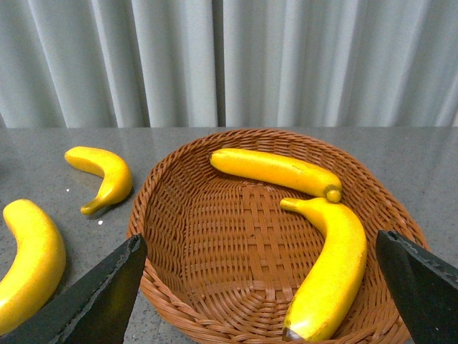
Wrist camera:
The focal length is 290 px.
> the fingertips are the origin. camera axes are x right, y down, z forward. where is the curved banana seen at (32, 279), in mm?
(-174, 65, 138)
